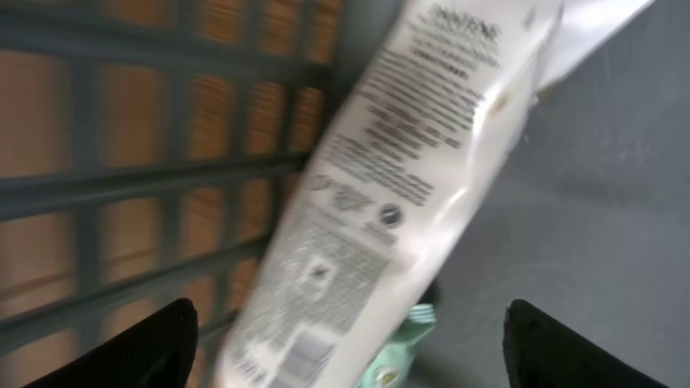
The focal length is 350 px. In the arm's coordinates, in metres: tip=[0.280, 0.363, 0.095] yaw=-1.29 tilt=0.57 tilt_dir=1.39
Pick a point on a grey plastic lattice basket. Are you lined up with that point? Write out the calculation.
Grey plastic lattice basket: at (164, 92)
Where the gripper would land: (380, 283)
Error right in the image ≈ -0.049 m
Error up in the image ≈ 0.060 m
Image right, in the arm's axes = (cos(yaw), sin(yaw)) = (cos(-1.29), sin(-1.29)) = (0.277, -0.961)
Image up, in the arm's axes = (-sin(yaw), cos(yaw)) = (0.961, 0.277)
Move = error right × image right + error up × image up = -0.049 × (0.277, -0.961) + 0.060 × (0.961, 0.277) = (0.044, 0.064) m
Target = tip + move = (0.280, 0.363) + (0.044, 0.064) = (0.324, 0.427) m
Distance to move = √(0.044² + 0.064²) = 0.078 m
Lined up (within 0.02 m)? 0.078 ≥ 0.02, so no
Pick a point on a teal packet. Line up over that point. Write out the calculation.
Teal packet: at (389, 368)
Where the gripper would land: (380, 283)
Error right in the image ≈ -0.005 m (measured parallel to the ground, though from here the point appears right of the landing spot)
Error up in the image ≈ -0.051 m
Image right, in the arm's axes = (cos(yaw), sin(yaw)) = (cos(-1.29), sin(-1.29)) = (0.277, -0.961)
Image up, in the arm's axes = (-sin(yaw), cos(yaw)) = (0.961, 0.277)
Move = error right × image right + error up × image up = -0.005 × (0.277, -0.961) + (-0.051) × (0.961, 0.277) = (-0.050, -0.009) m
Target = tip + move = (0.280, 0.363) + (-0.050, -0.009) = (0.230, 0.354) m
Distance to move = √((-0.050)² + (-0.009)²) = 0.051 m
Already lined up (within 0.02 m)? 0.051 ≥ 0.02, so no
